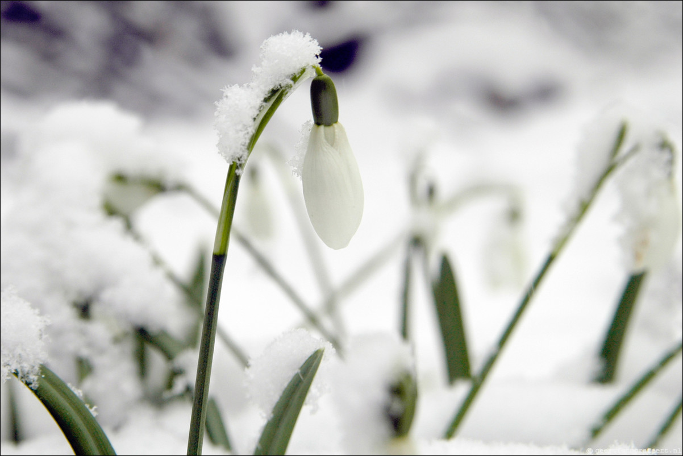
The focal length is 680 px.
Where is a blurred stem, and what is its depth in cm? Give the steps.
Pixel: (540, 276)
Edges: (445, 435), (625, 125)
Apparent size = sqrt((625 - 445)**2 + (435 - 125)**2) = 358 px
True size ~ 7.3 cm
Distance = focal length * true size / apparent size = 680 * 7.3 / 358 = 13.9 cm
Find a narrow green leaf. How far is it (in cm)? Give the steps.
Pixel: (450, 322)
Edges: (441, 257), (459, 377)
Apparent size = sqrt((459 - 441)**2 + (377 - 257)**2) = 121 px
True size ~ 3.5 cm
Distance = focal length * true size / apparent size = 680 * 3.5 / 121 = 19.7 cm
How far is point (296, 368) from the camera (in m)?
0.108
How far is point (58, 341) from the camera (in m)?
0.138
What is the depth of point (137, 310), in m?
0.136
